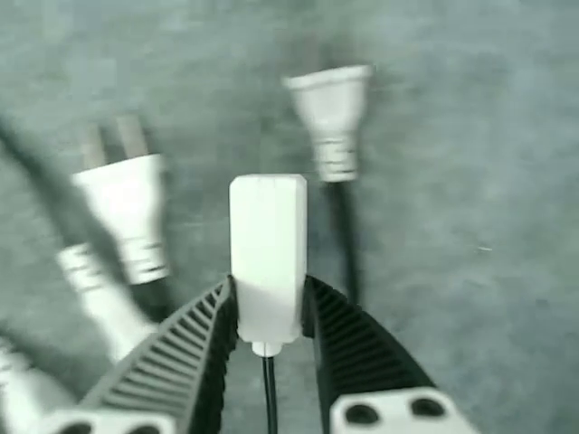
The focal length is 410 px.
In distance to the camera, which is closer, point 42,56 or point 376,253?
point 42,56

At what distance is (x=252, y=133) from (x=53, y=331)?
9.1 cm

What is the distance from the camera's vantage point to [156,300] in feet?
0.45

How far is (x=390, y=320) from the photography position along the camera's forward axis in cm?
15.1

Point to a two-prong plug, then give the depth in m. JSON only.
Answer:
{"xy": [123, 218], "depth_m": 0.130}

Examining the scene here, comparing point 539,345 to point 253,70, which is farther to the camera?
point 539,345

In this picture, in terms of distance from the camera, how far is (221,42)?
0.410 ft

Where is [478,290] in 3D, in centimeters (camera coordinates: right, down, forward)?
(7.3, 2.9, 15.3)

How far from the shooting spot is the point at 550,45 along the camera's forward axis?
0.14 m

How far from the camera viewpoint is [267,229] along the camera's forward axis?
0.12m

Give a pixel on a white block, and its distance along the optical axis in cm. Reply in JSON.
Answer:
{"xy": [267, 245], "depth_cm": 11.8}

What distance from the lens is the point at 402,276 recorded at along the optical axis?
147 mm

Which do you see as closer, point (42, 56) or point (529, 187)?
point (42, 56)

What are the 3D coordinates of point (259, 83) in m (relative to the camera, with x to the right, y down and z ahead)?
(-0.006, -0.040, 0.127)

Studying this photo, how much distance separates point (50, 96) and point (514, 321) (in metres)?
0.18

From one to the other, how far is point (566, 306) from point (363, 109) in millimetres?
114

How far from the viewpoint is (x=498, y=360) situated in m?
0.16

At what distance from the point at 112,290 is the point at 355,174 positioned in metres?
0.09

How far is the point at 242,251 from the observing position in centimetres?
11.9
